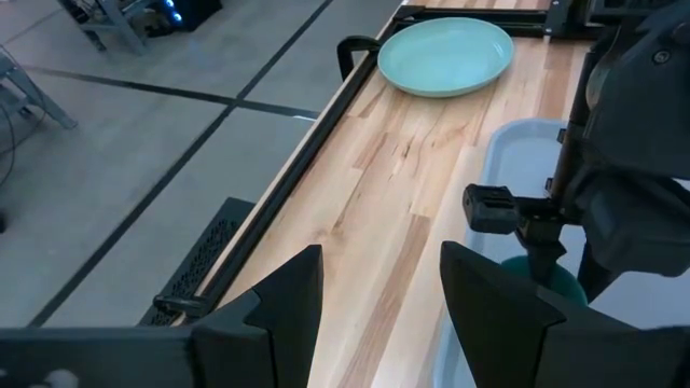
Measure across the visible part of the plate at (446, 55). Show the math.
Actual size: about 24.8 cm
Opposite edges: (378, 57), (511, 57)
Apparent size = 511 - 378 = 133 px
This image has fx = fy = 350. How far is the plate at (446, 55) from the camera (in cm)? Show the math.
Distance = focal length * actual size / apparent size = 350 * 24.8 / 133 = 65.3 cm
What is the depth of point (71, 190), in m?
2.165
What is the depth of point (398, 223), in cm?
49.2
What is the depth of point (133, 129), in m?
2.455
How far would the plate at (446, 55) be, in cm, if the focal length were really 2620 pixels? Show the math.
Distance = focal length * actual size / apparent size = 2620 * 24.8 / 133 = 488.5 cm
